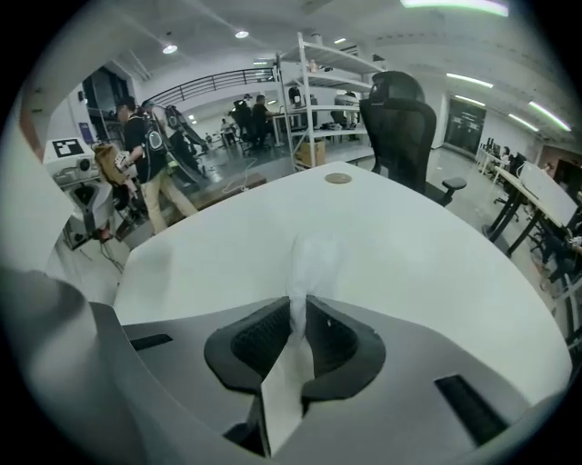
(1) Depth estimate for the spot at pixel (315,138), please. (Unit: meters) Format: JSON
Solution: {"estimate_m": 1.70}
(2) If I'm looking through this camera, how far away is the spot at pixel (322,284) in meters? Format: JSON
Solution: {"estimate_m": 0.13}
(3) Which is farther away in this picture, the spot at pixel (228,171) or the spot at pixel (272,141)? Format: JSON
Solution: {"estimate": "spot at pixel (272,141)"}
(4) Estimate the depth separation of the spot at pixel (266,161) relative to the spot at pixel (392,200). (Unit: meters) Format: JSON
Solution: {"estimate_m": 2.08}
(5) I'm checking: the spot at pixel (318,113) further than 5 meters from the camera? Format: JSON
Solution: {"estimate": false}
